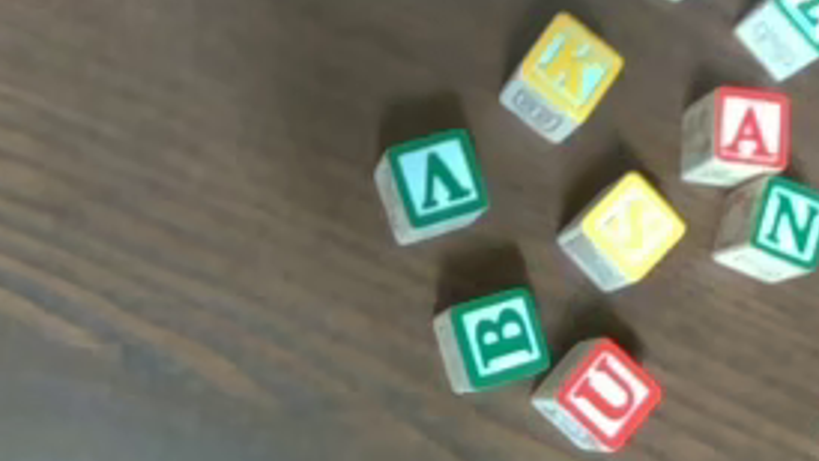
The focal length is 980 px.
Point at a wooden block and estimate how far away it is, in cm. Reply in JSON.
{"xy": [569, 70], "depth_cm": 35.2}
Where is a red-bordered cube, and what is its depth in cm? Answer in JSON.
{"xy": [596, 399], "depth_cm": 34.5}
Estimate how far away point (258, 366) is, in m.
0.35
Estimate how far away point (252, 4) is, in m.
0.36
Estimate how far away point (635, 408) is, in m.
0.35
